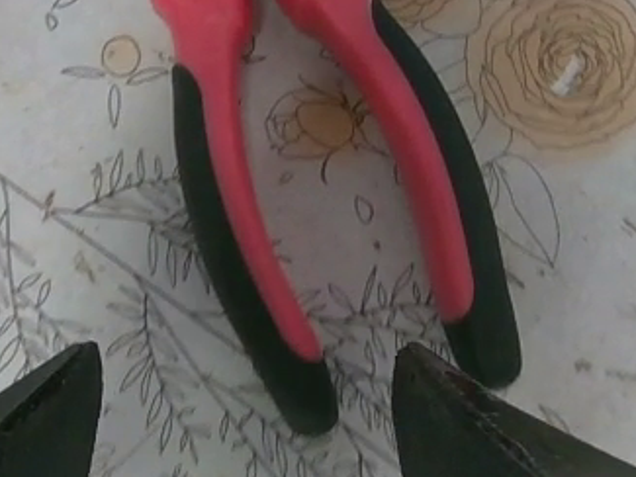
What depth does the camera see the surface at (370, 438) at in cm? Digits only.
16.7
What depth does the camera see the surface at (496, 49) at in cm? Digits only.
17.2
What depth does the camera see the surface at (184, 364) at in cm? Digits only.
16.7
